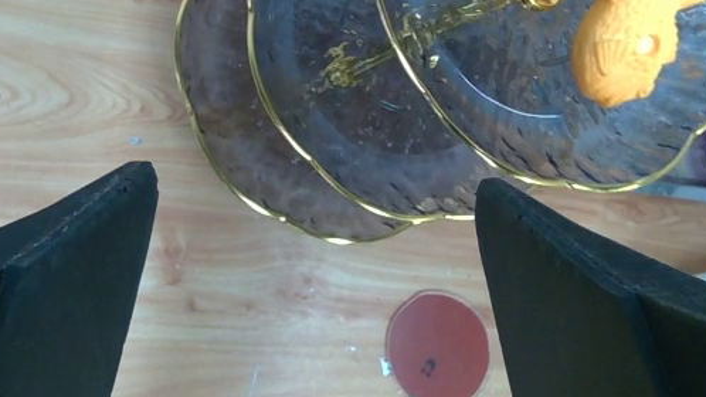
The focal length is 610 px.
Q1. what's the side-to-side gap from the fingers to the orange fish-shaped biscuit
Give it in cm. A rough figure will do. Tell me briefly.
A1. Estimate: 11 cm to the right.

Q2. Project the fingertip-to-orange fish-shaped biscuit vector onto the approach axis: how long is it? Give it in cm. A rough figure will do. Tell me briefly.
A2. That'd be 7 cm.

